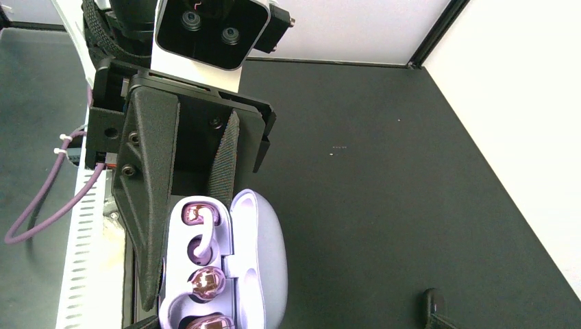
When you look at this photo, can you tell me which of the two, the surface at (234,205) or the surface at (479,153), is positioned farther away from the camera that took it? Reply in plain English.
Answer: Given the surface at (234,205) and the surface at (479,153), the farther one from the lens is the surface at (479,153).
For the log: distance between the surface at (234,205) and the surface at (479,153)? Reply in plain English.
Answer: The segment joining the surface at (234,205) and the surface at (479,153) has a length of 75.9 cm.
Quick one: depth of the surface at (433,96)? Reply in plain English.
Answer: The estimated depth of the surface at (433,96) from the camera is 80.0 cm.
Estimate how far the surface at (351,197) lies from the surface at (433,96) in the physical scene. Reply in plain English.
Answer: The real-world distance between the surface at (433,96) and the surface at (351,197) is approximately 44.6 cm.
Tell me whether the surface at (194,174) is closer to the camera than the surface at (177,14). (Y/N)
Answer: N
